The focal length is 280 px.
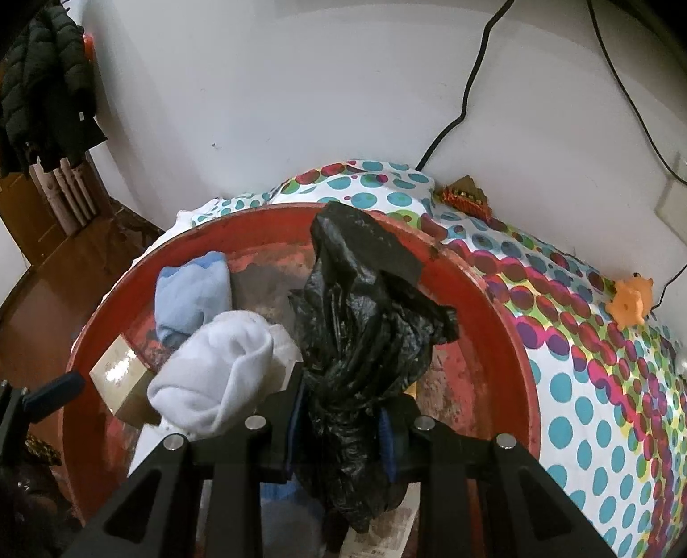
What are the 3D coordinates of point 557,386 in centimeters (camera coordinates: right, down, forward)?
(16.6, 7.9, 15.1)

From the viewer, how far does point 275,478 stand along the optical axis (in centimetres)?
5.8

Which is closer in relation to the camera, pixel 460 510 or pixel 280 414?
pixel 460 510

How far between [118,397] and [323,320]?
0.442ft

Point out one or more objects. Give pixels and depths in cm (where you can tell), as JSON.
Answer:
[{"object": "small red-gold ornament", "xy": [466, 196], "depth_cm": 28.3}, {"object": "polka-dot cloth", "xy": [611, 390]}, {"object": "cable", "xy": [472, 73]}, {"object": "orange toy", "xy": [629, 299]}, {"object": "crumpled black plastic bag", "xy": [365, 328], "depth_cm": 9.3}, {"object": "round red tray", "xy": [517, 341], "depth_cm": 13.9}]

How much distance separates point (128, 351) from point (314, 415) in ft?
0.43

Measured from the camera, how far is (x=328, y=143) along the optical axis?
36.2 centimetres

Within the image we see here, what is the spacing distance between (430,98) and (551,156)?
145mm

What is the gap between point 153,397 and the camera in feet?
0.28

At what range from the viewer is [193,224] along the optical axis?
0.52 meters

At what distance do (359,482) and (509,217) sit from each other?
32.0 centimetres

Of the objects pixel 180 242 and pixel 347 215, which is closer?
pixel 347 215

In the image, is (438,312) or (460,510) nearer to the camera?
(460,510)

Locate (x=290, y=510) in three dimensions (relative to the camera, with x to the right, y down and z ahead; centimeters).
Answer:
(-2.3, 10.0, 8.6)

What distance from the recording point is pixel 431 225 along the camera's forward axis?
0.26 metres

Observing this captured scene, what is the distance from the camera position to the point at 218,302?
0.17 m

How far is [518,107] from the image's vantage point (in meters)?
0.19

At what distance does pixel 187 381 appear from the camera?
3.55 inches
